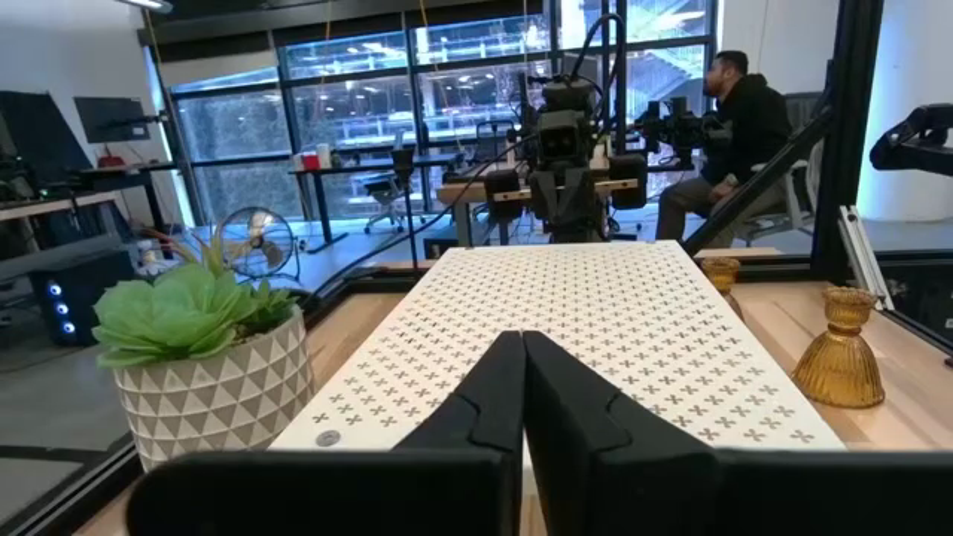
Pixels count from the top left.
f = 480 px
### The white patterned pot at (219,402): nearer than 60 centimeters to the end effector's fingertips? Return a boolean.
true

